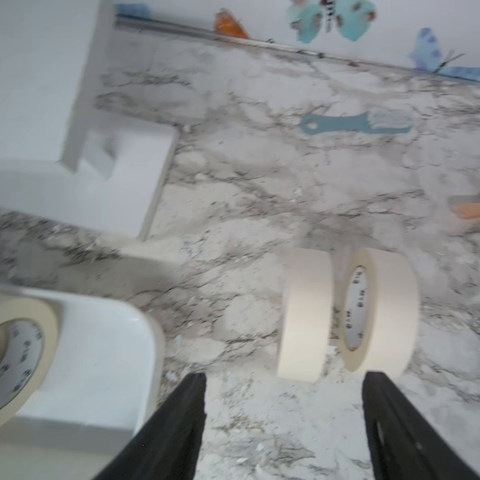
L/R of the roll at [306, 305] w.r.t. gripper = right
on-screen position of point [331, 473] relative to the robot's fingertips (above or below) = below
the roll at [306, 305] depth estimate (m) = 0.213
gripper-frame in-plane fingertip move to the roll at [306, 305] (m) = right 0.018 and down 0.052
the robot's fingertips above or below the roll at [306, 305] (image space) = below
